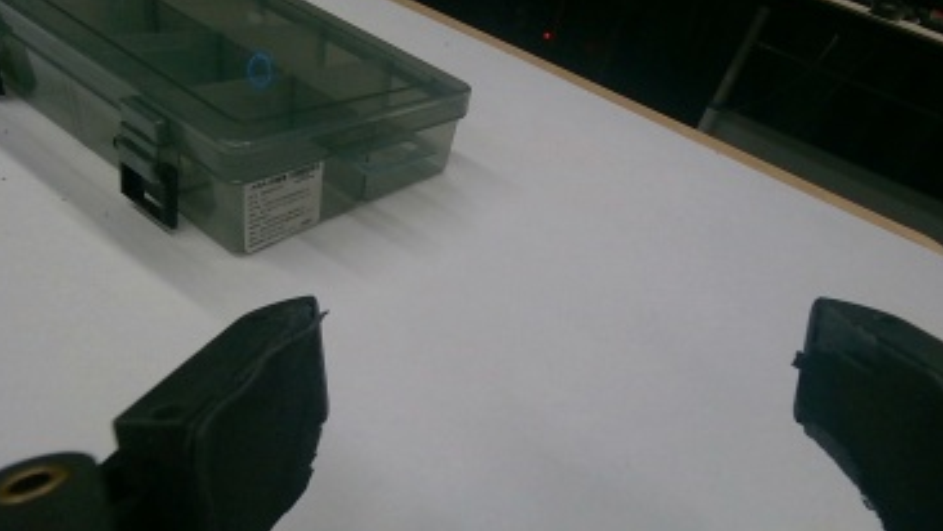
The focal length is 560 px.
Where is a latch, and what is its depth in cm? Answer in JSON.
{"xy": [150, 176], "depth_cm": 19.0}
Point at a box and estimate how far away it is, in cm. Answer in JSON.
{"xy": [264, 119], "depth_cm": 19.3}
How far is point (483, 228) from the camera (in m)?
0.267
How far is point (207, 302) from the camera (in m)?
0.185
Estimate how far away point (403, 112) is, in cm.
23.5
